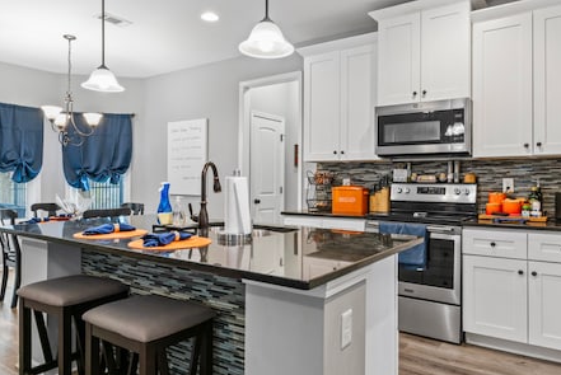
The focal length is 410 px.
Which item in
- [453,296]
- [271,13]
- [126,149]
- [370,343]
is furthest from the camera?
[126,149]

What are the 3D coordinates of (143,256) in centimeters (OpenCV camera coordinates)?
(-52, 26, 162)

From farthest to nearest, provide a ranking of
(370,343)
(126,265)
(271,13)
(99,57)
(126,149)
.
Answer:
(126,149) → (99,57) → (271,13) → (126,265) → (370,343)

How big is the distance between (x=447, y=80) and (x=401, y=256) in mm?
1460

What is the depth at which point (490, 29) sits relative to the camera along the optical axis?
10.3 ft

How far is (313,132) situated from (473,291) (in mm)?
2102

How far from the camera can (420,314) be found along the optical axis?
126 inches

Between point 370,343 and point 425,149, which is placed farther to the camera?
point 425,149

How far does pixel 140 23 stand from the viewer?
421cm

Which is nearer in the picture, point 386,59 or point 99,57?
point 386,59

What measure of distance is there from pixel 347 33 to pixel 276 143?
1920 mm

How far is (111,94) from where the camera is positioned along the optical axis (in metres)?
6.31

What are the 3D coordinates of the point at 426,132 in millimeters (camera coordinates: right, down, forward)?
(1206, -450, 3345)

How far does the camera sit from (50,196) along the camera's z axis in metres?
6.08

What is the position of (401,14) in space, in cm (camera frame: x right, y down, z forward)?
(103, -147, 348)

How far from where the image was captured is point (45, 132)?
5985 mm

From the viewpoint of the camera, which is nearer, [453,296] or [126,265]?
[126,265]

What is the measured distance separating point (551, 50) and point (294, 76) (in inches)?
98.8

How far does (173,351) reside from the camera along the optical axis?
2159 mm

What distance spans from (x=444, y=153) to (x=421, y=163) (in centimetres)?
48

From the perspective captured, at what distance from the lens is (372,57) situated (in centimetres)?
382

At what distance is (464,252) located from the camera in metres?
3.02

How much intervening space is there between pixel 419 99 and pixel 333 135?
0.94 meters
